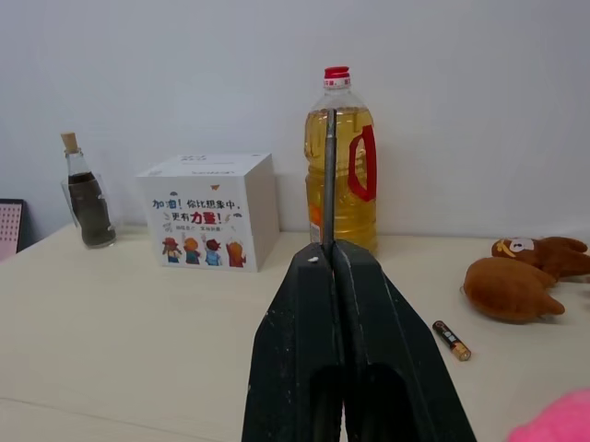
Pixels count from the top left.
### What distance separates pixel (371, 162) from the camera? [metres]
0.463 metres.

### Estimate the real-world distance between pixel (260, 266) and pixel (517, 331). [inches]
13.0 inches.

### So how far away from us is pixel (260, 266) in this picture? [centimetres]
54.1 centimetres.

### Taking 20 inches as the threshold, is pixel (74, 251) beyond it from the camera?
Yes.

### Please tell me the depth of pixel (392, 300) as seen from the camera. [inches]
2.8 inches.

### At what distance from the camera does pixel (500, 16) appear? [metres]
0.446 metres.

